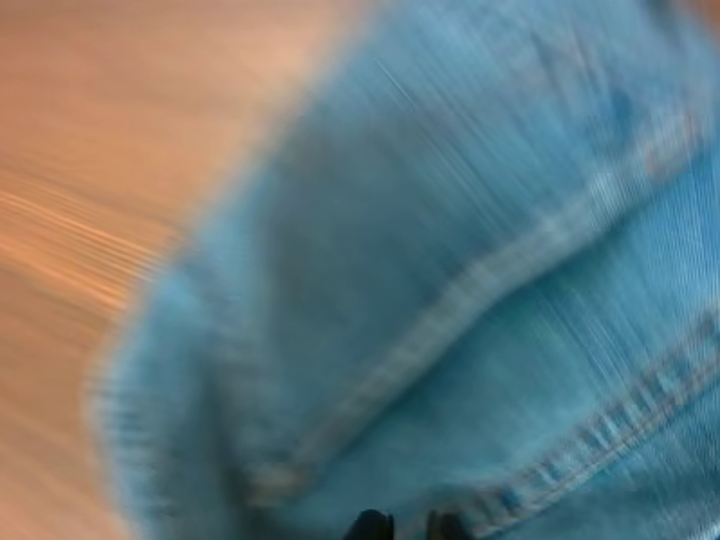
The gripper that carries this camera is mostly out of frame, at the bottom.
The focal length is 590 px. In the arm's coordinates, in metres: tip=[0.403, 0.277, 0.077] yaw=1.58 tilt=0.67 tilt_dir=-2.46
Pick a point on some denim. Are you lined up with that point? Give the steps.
Denim: at (560, 271)
Where the gripper would land, going straight down: (542, 462)
Gap right in the picture ~ 0.007 m
Gap up in the picture ~ 0.057 m
Picture right, in the arm's axes = (cos(yaw), sin(yaw)) = (cos(1.58), sin(1.58)) = (-0.009, 1.000)
Picture up, in the arm's axes = (-sin(yaw), cos(yaw)) = (-1.000, -0.009)
Move = gap right * picture right + gap up * picture up = 0.007 * (-0.009, 1.000) + 0.057 * (-1.000, -0.009) = (-0.057, 0.006) m
Target = tip + move = (0.403, 0.277) + (-0.057, 0.006) = (0.346, 0.283) m
Distance to move = sqrt((-0.057)**2 + 0.006**2) = 0.057 m
Lined up (within 0.02 m)? 0.057 >= 0.02, so no
